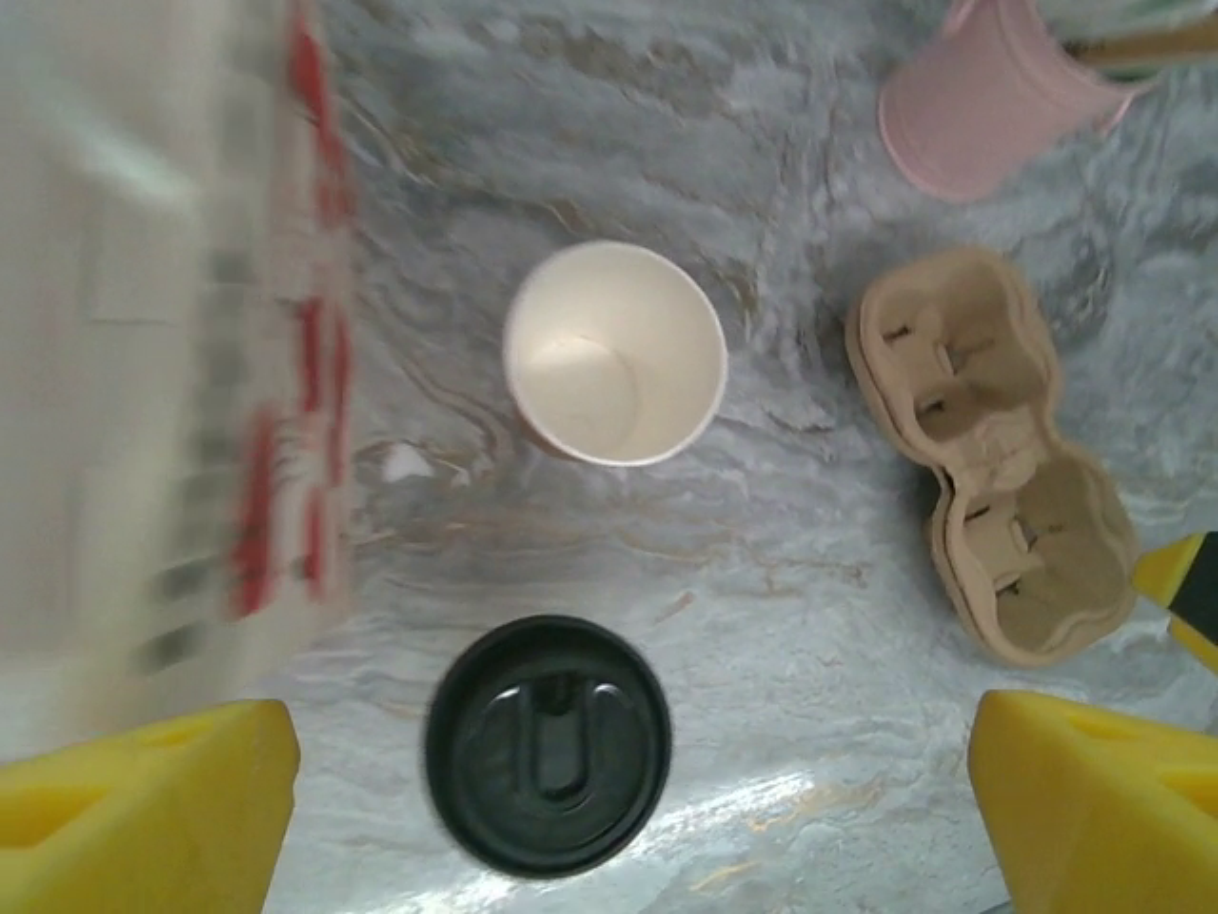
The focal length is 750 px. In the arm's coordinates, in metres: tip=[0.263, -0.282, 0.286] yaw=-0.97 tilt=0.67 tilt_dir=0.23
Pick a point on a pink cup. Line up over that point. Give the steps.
Pink cup: at (996, 90)
Spot straight below the gripper: (492, 645)
Gap right in the image ≈ 0.240 m
Gap up in the image ≈ 0.261 m
Image right, in the arm's axes = (cos(yaw), sin(yaw)) = (cos(-0.97), sin(-0.97)) = (0.565, -0.825)
Image up, in the arm's axes = (-sin(yaw), cos(yaw)) = (0.825, 0.565)
Move = gap right * image right + gap up * image up = 0.240 * (0.565, -0.825) + 0.261 * (0.825, 0.565) = (0.351, -0.051) m
New position = tip + move = (0.263, -0.282) + (0.351, -0.051) = (0.614, -0.333) m
Distance to move = sqrt(0.351^2 + (-0.051)^2) = 0.355 m
Lined up to begin with (within 0.02 m)? 0.355 >= 0.02, so no
